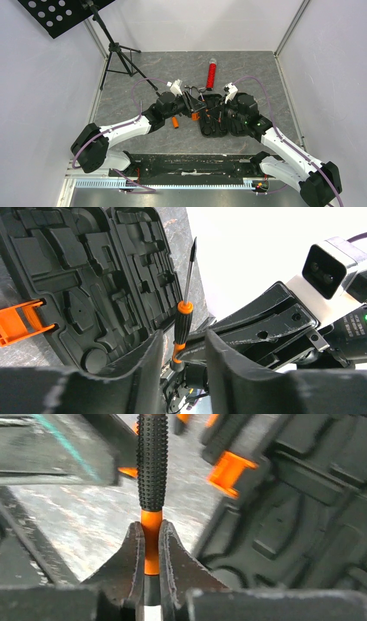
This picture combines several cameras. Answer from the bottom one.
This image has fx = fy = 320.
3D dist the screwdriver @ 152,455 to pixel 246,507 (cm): 17.1
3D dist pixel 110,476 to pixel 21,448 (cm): 3.7
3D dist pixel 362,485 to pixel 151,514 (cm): 19.2
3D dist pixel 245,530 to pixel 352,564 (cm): 8.4
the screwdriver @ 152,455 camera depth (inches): 5.0
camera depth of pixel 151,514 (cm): 13.4
